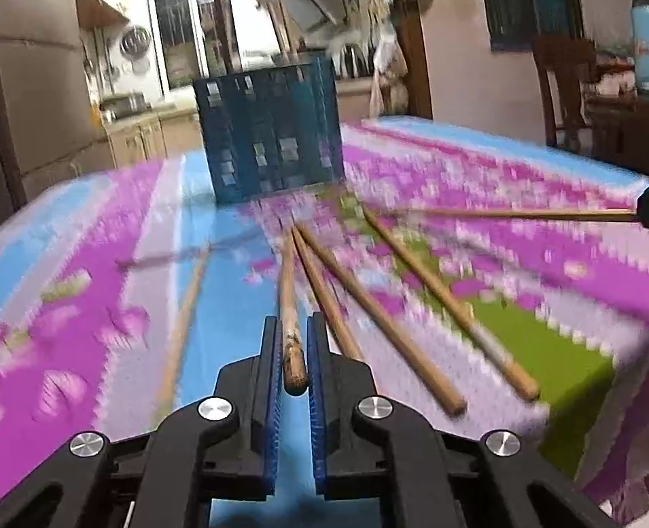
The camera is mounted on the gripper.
1. Tell me the distance from the viewpoint to the spot at pixel 539,159. Answer in mm. Roughly is fine.
The spot at pixel 539,159 sits about 452 millimeters away.
2. How do the spot at pixel 371,509 and the spot at pixel 88,242 compare, which is closer to the camera?
The spot at pixel 371,509 is in front.
3. what is distance of the spot at pixel 639,268 to the camera
Answer in mm. Roughly is fine.
Maybe 212 millimeters.
